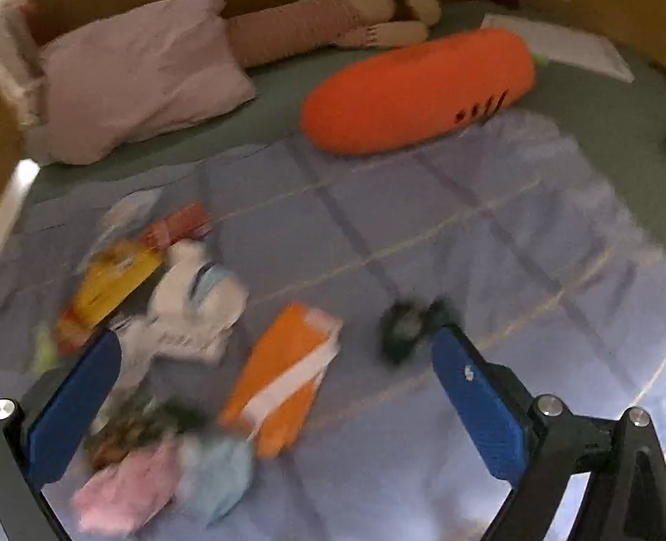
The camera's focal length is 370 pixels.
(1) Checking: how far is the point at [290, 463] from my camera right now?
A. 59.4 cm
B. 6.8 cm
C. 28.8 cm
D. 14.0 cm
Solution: C
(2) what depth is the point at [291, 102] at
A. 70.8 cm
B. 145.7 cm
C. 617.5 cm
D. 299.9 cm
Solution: A
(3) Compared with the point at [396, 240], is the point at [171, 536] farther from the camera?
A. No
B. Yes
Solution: A
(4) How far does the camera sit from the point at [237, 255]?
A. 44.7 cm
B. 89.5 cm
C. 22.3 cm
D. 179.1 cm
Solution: A
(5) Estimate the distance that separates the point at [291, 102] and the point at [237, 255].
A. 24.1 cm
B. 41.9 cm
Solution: B
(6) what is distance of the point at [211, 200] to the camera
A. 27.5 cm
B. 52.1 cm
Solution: B
